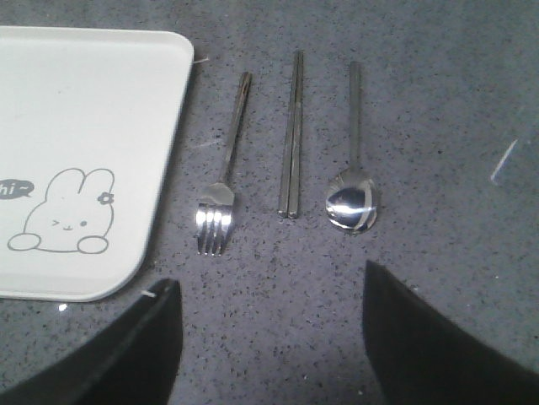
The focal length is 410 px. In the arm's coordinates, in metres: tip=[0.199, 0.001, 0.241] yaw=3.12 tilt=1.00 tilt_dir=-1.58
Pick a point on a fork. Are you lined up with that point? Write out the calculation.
Fork: pixel (214, 213)
Spot straight below the gripper: (285, 401)
Gap right in the picture ≈ -0.046 m
Gap up in the picture ≈ 0.119 m
Picture right, in the arm's axes = (cos(yaw), sin(yaw)) = (cos(3.12), sin(3.12)) = (-1.000, 0.022)
Picture up, in the arm's axes = (-sin(yaw), cos(yaw)) = (-0.022, -1.000)
Move = gap right × picture right + gap up × picture up = -0.046 × (-1.000, 0.022) + 0.119 × (-0.022, -1.000) = (0.043, -0.120) m
Target = tip + move = (0.199, 0.001) + (0.043, -0.120) = (0.242, -0.119) m
Distance to move = √(0.043² + (-0.120)²) = 0.127 m
Lined up (within 0.02 m)? 0.127 ≥ 0.02, so no
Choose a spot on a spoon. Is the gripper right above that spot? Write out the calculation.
Spoon: pixel (352, 193)
Spot straight below the gripper: (285, 401)
Gap right in the picture ≈ 0.054 m
Gap up in the picture ≈ 0.134 m
Picture right, in the arm's axes = (cos(yaw), sin(yaw)) = (cos(3.12), sin(3.12)) = (-1.000, 0.022)
Picture up, in the arm's axes = (-sin(yaw), cos(yaw)) = (-0.022, -1.000)
Move = gap right × picture right + gap up × picture up = 0.054 × (-1.000, 0.022) + 0.134 × (-0.022, -1.000) = (-0.057, -0.133) m
Target = tip + move = (0.199, 0.001) + (-0.057, -0.133) = (0.142, -0.132) m
Distance to move = √((-0.057)² + (-0.133)²) = 0.145 m
Lined up (within 0.02 m)? 0.145 ≥ 0.02, so no
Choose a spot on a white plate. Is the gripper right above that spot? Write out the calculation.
White plate: pixel (93, 97)
Spot straight below the gripper: (285, 401)
Gap right in the picture ≈ -0.157 m
Gap up in the picture ≈ 0.240 m
Picture right, in the arm's axes = (cos(yaw), sin(yaw)) = (cos(3.12), sin(3.12)) = (-1.000, 0.022)
Picture up, in the arm's axes = (-sin(yaw), cos(yaw)) = (-0.022, -1.000)
Move = gap right × picture right + gap up × picture up = -0.157 × (-1.000, 0.022) + 0.240 × (-0.022, -1.000) = (0.152, -0.243) m
Target = tip + move = (0.199, 0.001) + (0.152, -0.243) = (0.351, -0.242) m
Distance to move = √(0.152² + (-0.243)²) = 0.287 m
Lined up (within 0.02 m)? 0.287 ≥ 0.02, so no
